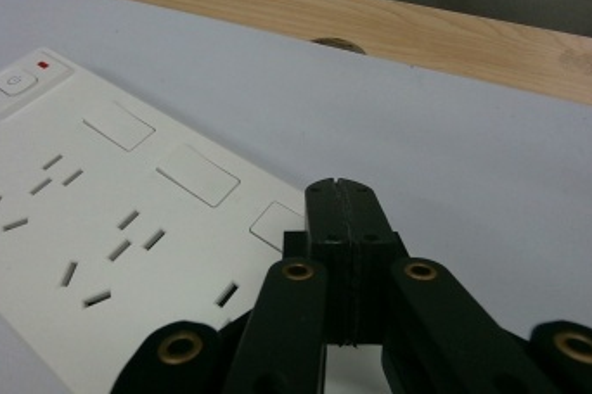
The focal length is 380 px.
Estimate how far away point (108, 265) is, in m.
0.115
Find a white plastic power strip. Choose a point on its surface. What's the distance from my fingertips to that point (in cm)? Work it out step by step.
Where the fingertips would meet: pixel (332, 208), depth ≈ 11.2 cm
White plastic power strip: pixel (113, 225), depth ≈ 12.3 cm
Ahead = object depth - fingertip depth = 12.3 - 11.2 = 1.1 cm
Right of the fingertips ≈ -7.1 cm
Down from the fingertips ≈ 0.6 cm
Distance = √(ahead² + right² + down²) = √(1.1² + (-7.1)² + 0.6²) = 7.2 cm
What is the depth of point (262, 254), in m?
0.115
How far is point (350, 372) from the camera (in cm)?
7.9
